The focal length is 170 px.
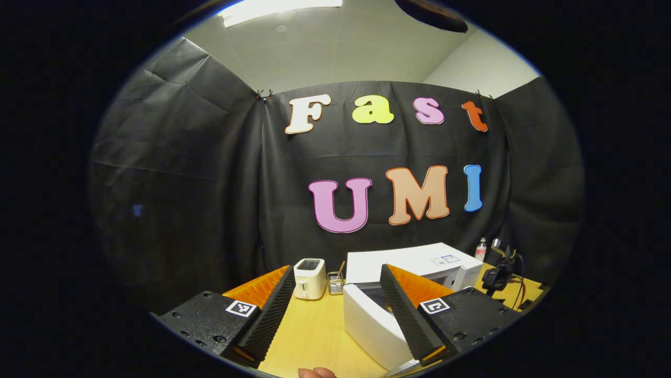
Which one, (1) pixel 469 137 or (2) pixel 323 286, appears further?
(1) pixel 469 137

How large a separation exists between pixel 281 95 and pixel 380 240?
45.16 inches

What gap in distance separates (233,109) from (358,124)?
659 mm

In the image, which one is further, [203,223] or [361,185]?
[361,185]

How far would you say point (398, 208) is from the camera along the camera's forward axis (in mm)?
725

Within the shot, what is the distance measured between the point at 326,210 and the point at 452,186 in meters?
0.652

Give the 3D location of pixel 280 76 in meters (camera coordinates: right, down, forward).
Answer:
(-0.711, -1.675, 1.581)

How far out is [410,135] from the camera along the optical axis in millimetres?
757

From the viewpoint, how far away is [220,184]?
552 millimetres

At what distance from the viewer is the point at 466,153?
69.6cm

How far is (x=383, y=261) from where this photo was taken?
1.514 ft

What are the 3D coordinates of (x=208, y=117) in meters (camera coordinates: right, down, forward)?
(-0.523, -0.346, 0.474)

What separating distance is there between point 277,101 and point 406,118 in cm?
79.2

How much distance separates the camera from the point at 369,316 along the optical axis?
0.224 m

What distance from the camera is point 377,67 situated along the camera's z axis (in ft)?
4.995

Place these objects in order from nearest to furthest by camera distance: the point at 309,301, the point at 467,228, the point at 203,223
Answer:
the point at 203,223 < the point at 309,301 < the point at 467,228

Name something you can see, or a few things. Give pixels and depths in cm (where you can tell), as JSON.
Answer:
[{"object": "white toaster", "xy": [309, 279], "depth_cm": 52.4}, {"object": "wooden table", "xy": [314, 331]}, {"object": "small wire holder", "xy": [336, 283]}]

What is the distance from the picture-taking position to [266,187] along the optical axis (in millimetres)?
762
